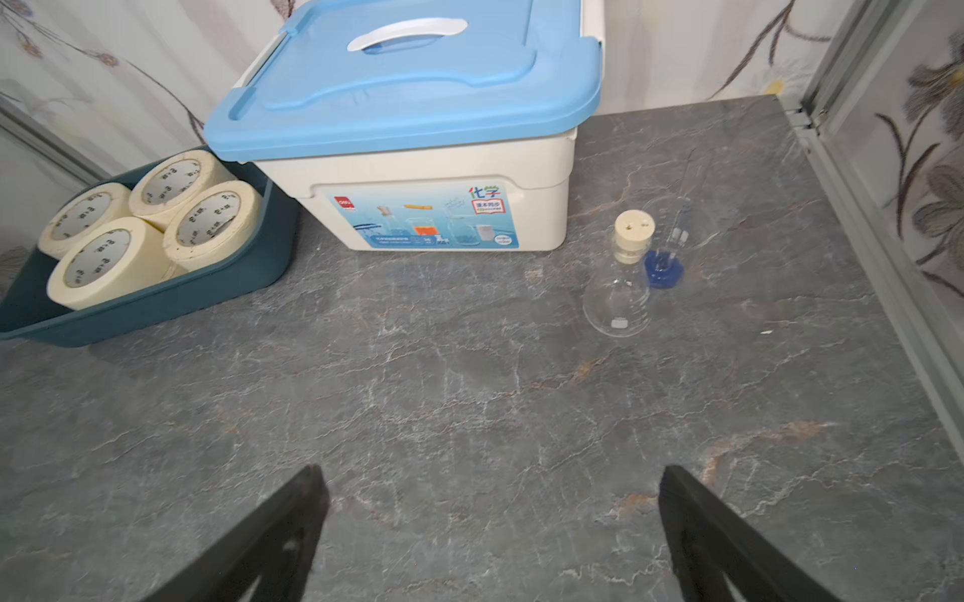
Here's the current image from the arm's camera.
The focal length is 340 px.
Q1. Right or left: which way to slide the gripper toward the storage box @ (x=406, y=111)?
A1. Left.

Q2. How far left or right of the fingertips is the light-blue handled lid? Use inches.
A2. Left by 3.6 inches.

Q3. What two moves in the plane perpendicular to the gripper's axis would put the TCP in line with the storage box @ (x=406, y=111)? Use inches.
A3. Left by 2.4 inches / up by 3.5 inches.

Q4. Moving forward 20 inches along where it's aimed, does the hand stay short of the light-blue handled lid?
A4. No.

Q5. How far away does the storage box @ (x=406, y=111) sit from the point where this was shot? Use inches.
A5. About 9.8 inches.

